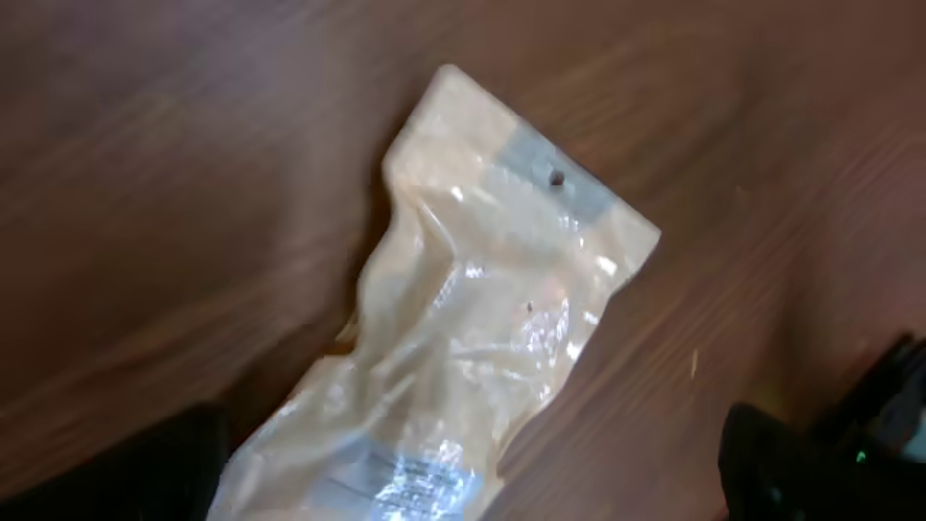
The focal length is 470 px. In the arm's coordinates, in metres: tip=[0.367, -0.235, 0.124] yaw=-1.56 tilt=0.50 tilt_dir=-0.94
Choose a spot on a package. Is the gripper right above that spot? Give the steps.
Package: at (512, 246)
Where the gripper would land: (344, 289)
Gap right in the image ≈ 0.071 m
Gap up in the image ≈ 0.019 m
Image right, in the arm's axes = (cos(yaw), sin(yaw)) = (cos(-1.56), sin(-1.56)) = (0.011, -1.000)
Image up, in the arm's axes = (-sin(yaw), cos(yaw)) = (1.000, 0.011)
Move = gap right · image right + gap up · image up = 0.071 · (0.011, -1.000) + 0.019 · (1.000, 0.011) = (0.020, -0.071) m
Goal = tip + move = (0.367, -0.235) + (0.020, -0.071) = (0.387, -0.306) m
Length of the move = √(0.020² + (-0.071)²) = 0.074 m
Lined up (within 0.02 m)? 0.074 ≥ 0.02, so no
